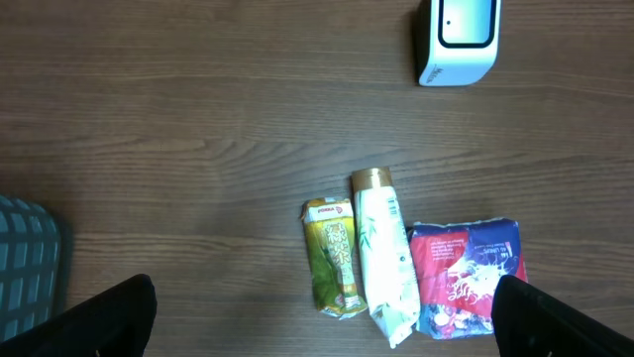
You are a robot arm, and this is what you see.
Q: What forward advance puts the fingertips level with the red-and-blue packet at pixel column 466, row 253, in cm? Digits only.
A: 21.7
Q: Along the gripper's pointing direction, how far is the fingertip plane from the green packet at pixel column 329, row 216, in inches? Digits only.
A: 9.6
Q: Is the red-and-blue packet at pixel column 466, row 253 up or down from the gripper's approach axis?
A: down
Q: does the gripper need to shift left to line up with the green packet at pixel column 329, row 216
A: no
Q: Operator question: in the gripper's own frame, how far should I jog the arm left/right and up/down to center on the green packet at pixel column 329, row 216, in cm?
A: 1.3 right, then 13.0 down
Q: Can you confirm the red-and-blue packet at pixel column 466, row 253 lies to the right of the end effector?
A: yes
